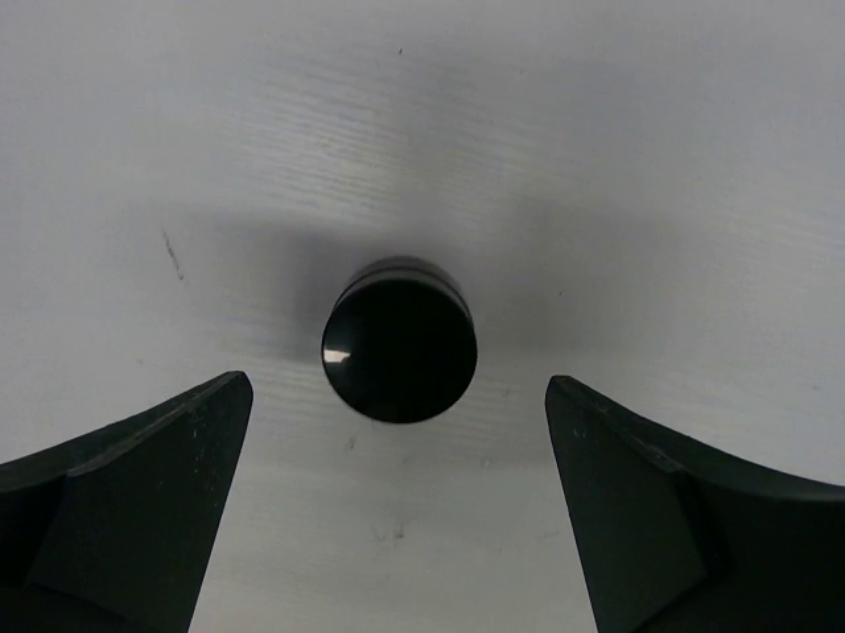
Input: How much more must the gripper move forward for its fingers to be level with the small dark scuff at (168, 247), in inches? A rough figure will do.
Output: About 2 in.
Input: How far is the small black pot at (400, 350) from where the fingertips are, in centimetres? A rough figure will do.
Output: About 1 cm.
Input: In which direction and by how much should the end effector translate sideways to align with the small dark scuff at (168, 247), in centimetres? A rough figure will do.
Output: Left by 8 cm.
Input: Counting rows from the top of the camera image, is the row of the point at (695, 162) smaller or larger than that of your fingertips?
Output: Smaller.
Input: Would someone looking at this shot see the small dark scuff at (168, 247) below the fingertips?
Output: No.
